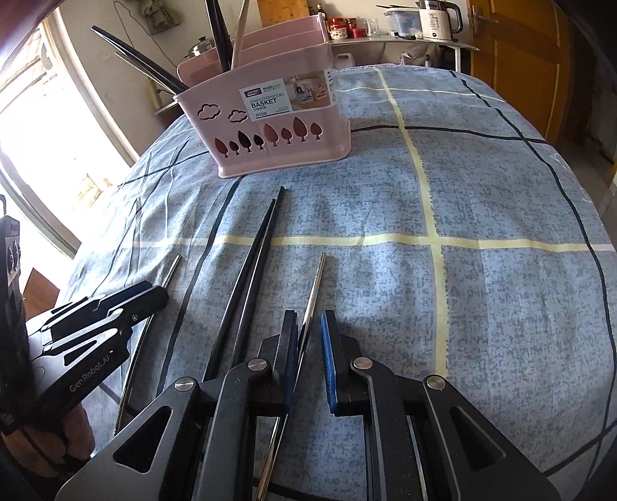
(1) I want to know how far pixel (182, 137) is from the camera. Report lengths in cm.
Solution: 38.6 centimeters.
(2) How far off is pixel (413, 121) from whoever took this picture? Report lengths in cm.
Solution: 21.6 centimeters.
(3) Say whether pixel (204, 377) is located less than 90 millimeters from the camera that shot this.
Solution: No.
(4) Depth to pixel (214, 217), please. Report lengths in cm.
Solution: 20.2 centimeters.
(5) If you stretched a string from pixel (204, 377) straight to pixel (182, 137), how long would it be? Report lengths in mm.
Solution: 453 millimeters.
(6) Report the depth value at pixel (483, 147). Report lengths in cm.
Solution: 16.9 centimeters.
